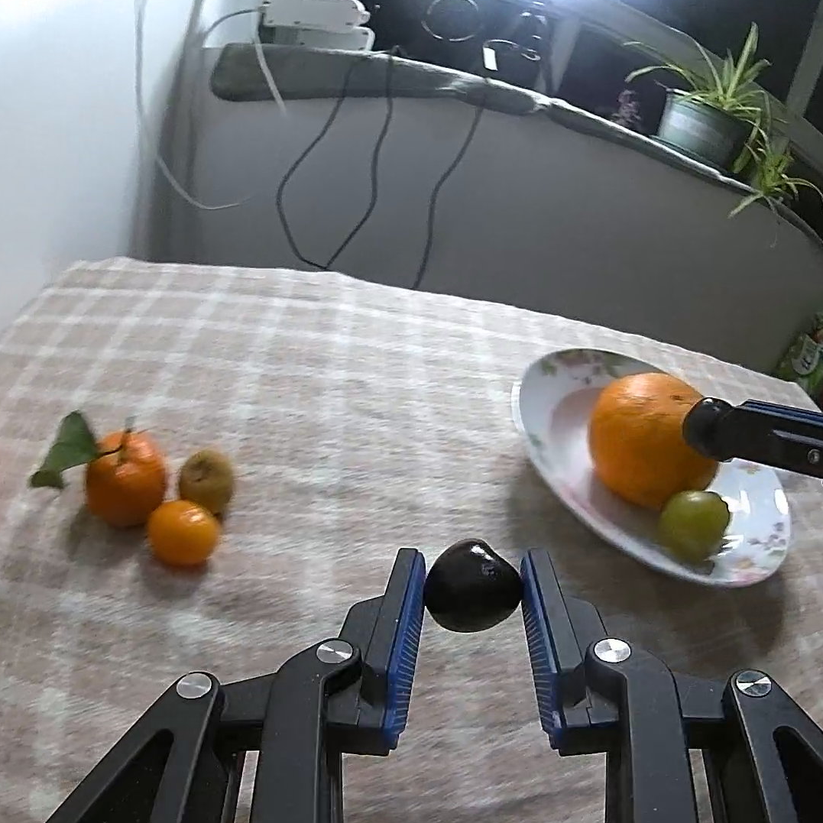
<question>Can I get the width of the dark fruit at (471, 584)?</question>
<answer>A grasp on the dark fruit at (471, 584) requires a jaw opening of about 2.3 cm.</answer>
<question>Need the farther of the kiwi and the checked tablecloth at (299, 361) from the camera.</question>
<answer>Between the kiwi and the checked tablecloth, the more distant from the lens is the checked tablecloth.</answer>
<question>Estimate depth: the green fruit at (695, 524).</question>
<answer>The distance from the camera to the green fruit at (695, 524) comes out to 18.7 cm.</answer>
